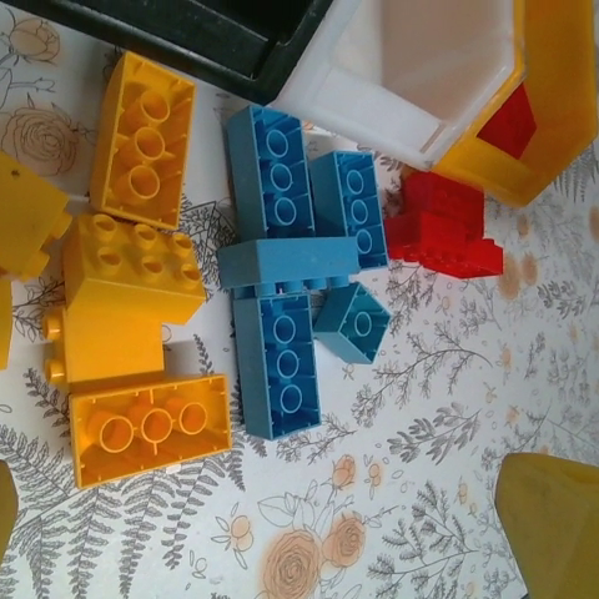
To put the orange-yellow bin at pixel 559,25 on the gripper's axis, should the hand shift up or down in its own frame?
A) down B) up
B) up
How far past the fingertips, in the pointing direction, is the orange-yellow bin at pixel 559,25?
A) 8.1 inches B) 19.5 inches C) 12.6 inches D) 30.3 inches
C) 12.6 inches
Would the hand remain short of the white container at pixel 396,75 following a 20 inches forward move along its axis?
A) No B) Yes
A) No
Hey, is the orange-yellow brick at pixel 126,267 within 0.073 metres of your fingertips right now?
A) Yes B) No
B) No
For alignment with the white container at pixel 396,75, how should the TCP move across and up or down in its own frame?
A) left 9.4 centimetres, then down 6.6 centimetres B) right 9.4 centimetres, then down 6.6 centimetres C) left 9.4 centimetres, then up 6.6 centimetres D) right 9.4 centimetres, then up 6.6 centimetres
D) right 9.4 centimetres, then up 6.6 centimetres
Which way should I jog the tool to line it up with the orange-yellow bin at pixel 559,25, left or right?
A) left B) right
B) right
